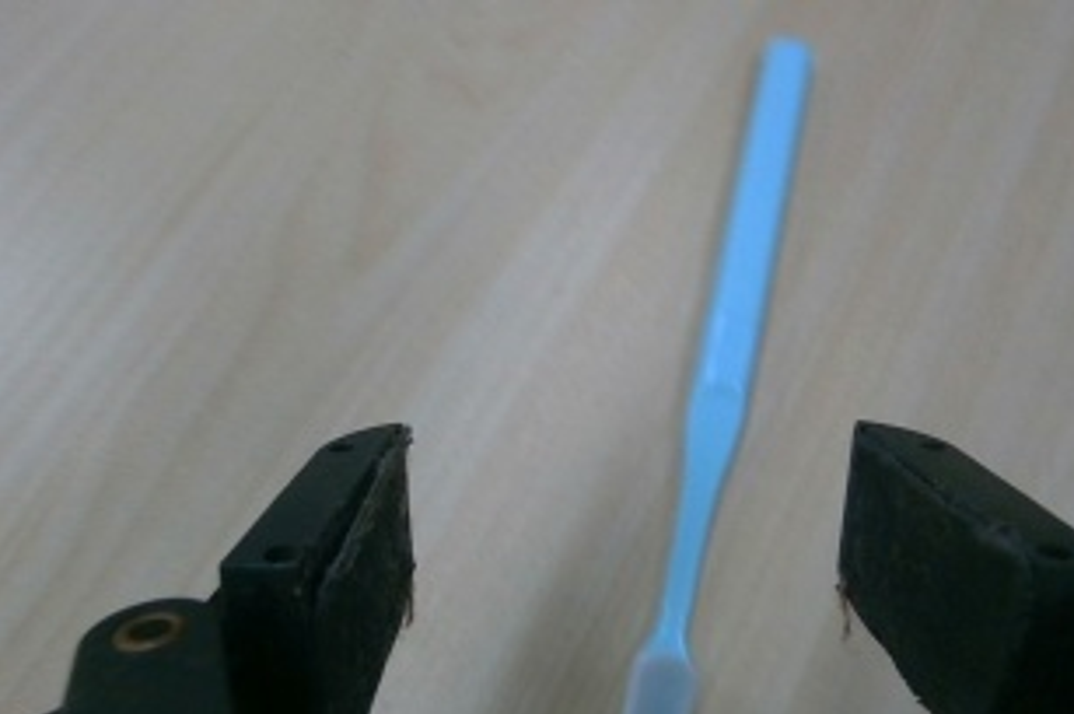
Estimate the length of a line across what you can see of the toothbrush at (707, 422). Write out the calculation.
Actual span ≈ 1.2 cm
Edge pixels: (686, 419), (741, 429)
Apparent span = sqrt((741 - 686)^2 + (429 - 419)^2) = 56 px
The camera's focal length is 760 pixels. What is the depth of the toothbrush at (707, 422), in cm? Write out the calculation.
Depth = focal length * actual span / apparent span = 760 * 1.2 / 56 = 16.3 cm
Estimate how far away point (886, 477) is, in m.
0.09
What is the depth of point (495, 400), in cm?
17.5
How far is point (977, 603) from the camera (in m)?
0.07
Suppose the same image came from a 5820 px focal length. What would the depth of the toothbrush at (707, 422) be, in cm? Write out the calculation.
Depth = focal length * actual span / apparent span = 5820 * 1.2 / 56 = 124.7 cm
